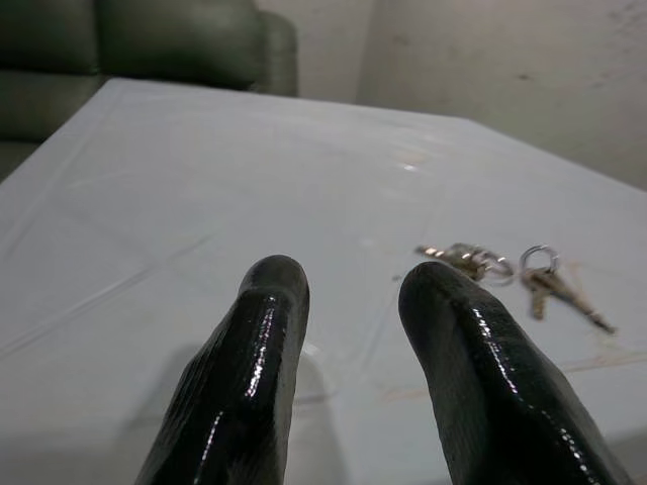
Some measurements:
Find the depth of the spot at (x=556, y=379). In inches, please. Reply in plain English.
The depth of the spot at (x=556, y=379) is 2.5 inches.
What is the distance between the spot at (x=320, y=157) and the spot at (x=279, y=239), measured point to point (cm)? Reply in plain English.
In the real scene, the spot at (x=320, y=157) and the spot at (x=279, y=239) are separated by 22.7 centimeters, point to point.
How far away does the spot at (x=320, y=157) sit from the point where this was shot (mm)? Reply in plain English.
Relative to the camera, the spot at (x=320, y=157) sits at a depth of 469 millimeters.
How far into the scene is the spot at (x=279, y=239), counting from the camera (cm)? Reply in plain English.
The distance from the camera to the spot at (x=279, y=239) is 26.5 centimeters.
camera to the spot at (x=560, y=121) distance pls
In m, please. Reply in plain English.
The spot at (x=560, y=121) lies at roughly 0.953 meters from the camera.
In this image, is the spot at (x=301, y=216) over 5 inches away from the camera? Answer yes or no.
yes
